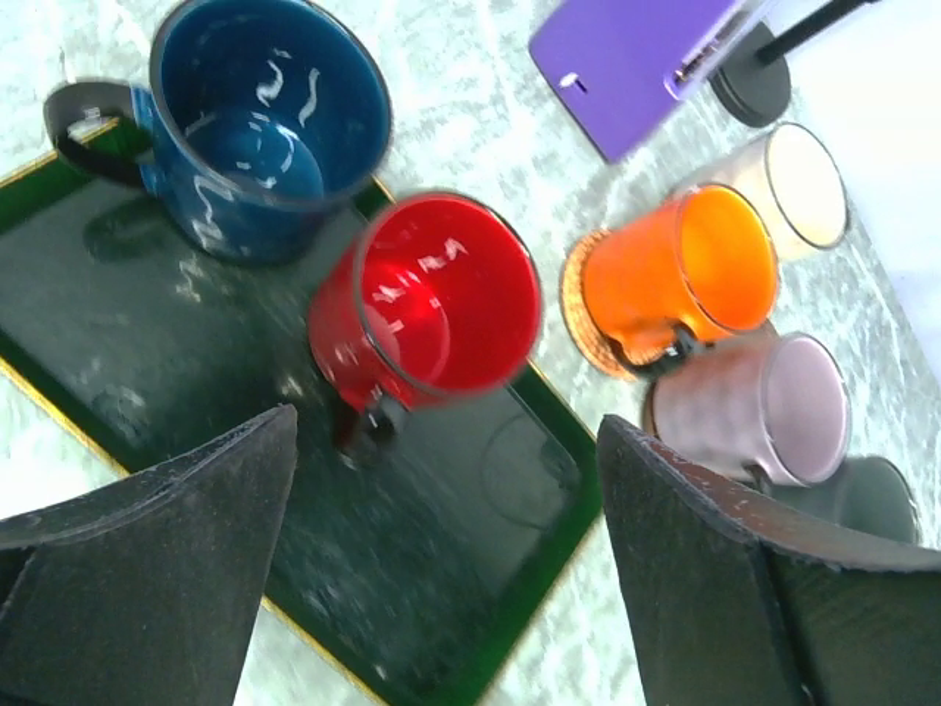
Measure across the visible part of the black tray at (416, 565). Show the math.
Actual span ≈ 31.3 cm
Opposite edges: (55, 159), (546, 589)
Apparent span = √((546 − 55)² + (589 − 159)²) = 653 px
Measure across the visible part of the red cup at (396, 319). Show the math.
Actual span ≈ 11.1 cm
Opposite edges: (315, 359), (528, 255)
Apparent span = √((528 − 315)² + (359 − 255)²) = 237 px
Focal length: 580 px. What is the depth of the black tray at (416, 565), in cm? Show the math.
Distance from the camera = focal length × actual span / apparent span = 580 × 31.3 / 653 = 27.8 cm
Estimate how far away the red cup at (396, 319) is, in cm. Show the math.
Distance from the camera = focal length × actual span / apparent span = 580 × 11.1 / 237 = 27.2 cm
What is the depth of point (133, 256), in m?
0.26
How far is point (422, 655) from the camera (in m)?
0.29
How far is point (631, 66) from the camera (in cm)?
36.5
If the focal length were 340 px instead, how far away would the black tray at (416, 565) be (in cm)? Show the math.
Distance from the camera = focal length × actual span / apparent span = 340 × 31.3 / 653 = 16.3 cm
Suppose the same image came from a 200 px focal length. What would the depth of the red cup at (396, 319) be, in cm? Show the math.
Distance from the camera = focal length × actual span / apparent span = 200 × 11.1 / 237 = 9.4 cm
